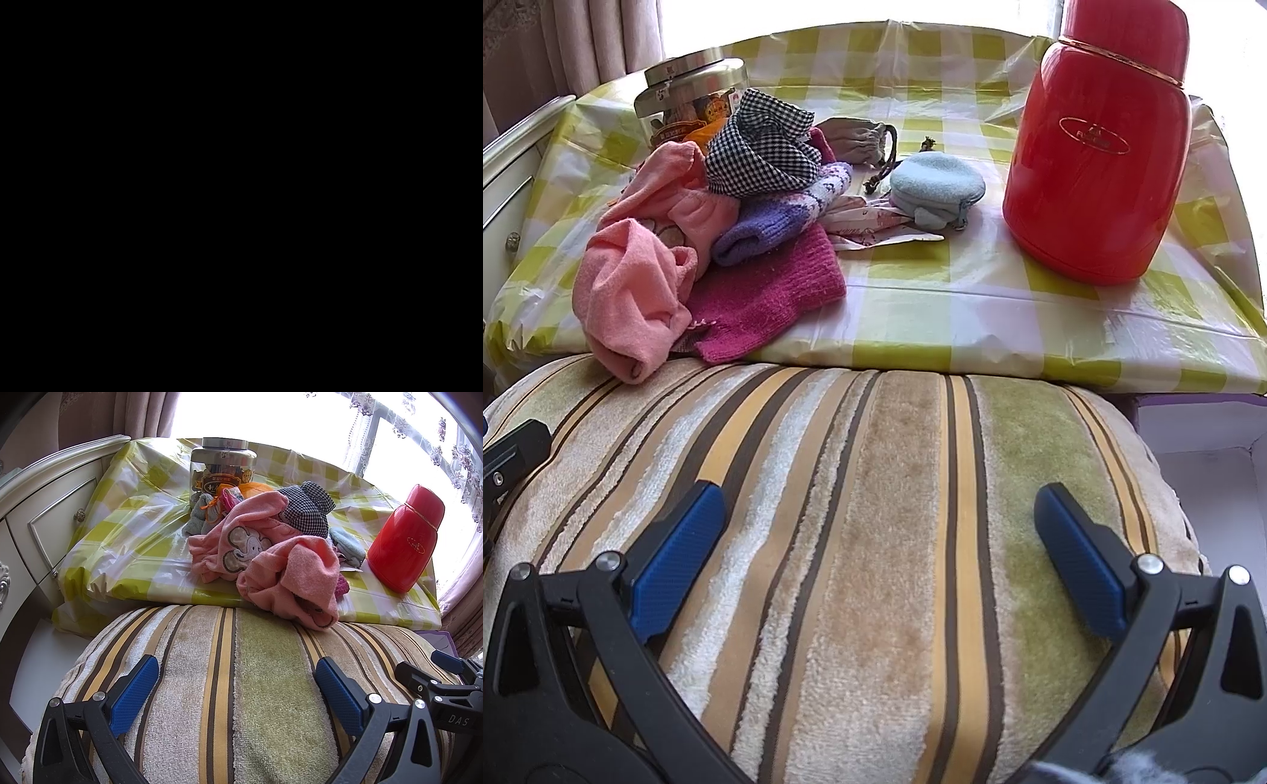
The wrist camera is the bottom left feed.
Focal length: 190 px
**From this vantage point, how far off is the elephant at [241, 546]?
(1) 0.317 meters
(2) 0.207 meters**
2

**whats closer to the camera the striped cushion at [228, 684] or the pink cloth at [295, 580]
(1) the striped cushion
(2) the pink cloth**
1

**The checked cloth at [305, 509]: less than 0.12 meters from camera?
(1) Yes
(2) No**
2

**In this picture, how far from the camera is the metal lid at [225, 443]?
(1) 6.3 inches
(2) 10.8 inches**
2

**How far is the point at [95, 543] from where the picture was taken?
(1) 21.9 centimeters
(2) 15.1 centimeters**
1

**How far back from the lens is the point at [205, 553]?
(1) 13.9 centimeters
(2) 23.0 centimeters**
2

